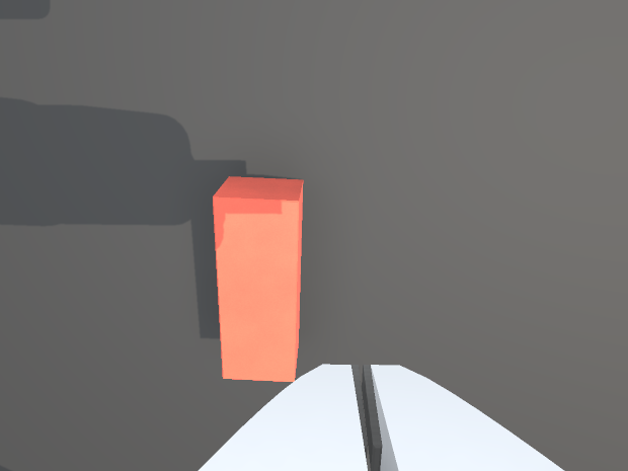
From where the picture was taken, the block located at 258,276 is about 23.0 centimeters away.
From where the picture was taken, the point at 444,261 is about 26.8 centimeters away.
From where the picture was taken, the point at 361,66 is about 22.6 centimeters away.
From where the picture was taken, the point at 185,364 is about 30.5 centimeters away.
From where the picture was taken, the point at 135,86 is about 23.3 centimeters away.
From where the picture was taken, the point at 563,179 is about 24.6 centimeters away.
